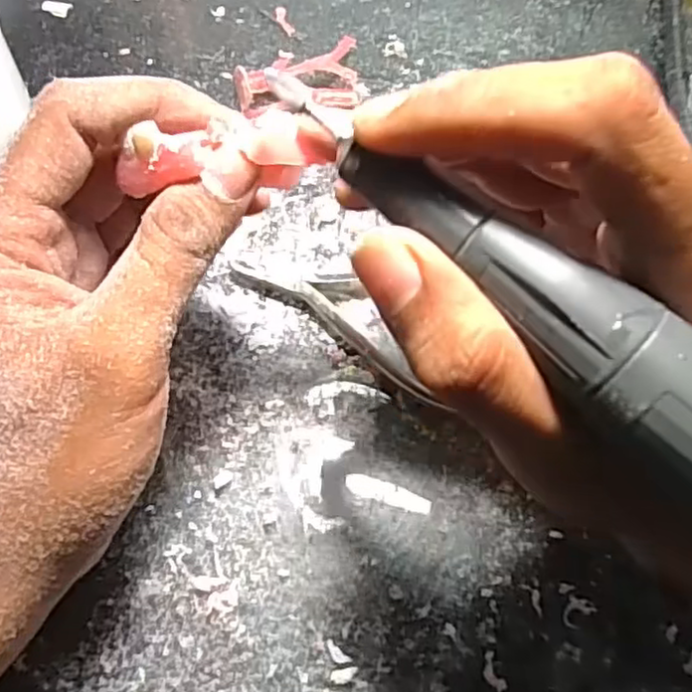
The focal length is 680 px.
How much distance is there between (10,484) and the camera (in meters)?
0.156

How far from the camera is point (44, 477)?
0.515ft

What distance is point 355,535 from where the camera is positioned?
9.49 inches

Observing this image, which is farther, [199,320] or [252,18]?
[252,18]

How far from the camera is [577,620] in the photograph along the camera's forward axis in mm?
233

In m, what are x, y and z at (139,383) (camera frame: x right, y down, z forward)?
(-0.049, 0.008, 0.161)

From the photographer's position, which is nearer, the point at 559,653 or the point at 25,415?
the point at 25,415

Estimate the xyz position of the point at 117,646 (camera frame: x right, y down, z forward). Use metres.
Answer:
(-0.072, 0.092, 0.220)

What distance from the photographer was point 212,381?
26.3cm

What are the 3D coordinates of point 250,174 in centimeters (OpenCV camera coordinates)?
(-2.6, -4.6, 17.4)

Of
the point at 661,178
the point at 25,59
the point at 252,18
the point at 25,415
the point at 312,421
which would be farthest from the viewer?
the point at 252,18

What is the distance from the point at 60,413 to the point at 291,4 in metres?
0.306

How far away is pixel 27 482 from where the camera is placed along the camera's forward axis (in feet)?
0.513

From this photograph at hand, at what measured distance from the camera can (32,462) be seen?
0.156 metres

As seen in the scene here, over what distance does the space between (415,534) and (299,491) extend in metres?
0.042

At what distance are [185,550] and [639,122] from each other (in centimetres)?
19.0

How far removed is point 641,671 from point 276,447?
0.442 feet

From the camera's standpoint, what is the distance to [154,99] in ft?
0.552

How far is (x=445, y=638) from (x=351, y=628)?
0.030 m

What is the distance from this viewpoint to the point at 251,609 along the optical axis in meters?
0.227

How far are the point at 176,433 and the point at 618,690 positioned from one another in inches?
6.50

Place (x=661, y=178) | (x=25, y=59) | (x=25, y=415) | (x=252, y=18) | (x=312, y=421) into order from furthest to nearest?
(x=252, y=18) → (x=25, y=59) → (x=312, y=421) → (x=25, y=415) → (x=661, y=178)

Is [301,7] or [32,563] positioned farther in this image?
[301,7]
